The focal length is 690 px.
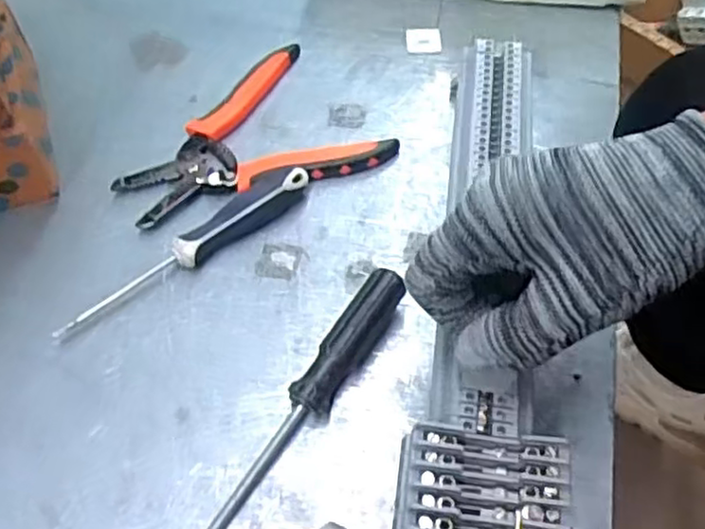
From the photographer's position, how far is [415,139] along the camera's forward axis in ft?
1.439

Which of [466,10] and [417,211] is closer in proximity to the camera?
[417,211]

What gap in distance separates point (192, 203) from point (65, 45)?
184 millimetres

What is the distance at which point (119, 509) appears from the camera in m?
0.316

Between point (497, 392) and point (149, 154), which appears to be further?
point (149, 154)

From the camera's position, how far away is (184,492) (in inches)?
12.58

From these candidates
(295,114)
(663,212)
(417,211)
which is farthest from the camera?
(295,114)

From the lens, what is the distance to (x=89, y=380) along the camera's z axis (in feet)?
1.152

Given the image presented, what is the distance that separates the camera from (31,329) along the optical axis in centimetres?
36.6

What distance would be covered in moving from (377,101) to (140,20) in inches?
7.69

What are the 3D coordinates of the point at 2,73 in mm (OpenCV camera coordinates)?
(-200, -109, 394)

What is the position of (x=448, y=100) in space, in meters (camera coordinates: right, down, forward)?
(0.064, -0.109, 0.460)

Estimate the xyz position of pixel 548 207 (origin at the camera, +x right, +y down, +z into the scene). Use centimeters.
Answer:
(7.0, -2.1, 24.8)

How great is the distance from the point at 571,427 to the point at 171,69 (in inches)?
13.81

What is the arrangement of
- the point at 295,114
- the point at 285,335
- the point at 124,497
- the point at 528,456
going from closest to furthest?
1. the point at 528,456
2. the point at 124,497
3. the point at 285,335
4. the point at 295,114

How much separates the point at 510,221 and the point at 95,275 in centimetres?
24.3

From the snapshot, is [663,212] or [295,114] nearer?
[663,212]

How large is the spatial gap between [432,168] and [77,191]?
0.716ft

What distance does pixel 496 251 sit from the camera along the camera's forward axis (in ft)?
0.849

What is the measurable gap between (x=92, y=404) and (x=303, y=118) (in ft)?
0.723

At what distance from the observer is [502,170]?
26.6cm

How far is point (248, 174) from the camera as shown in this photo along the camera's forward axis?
0.411 meters

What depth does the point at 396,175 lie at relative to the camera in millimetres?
422
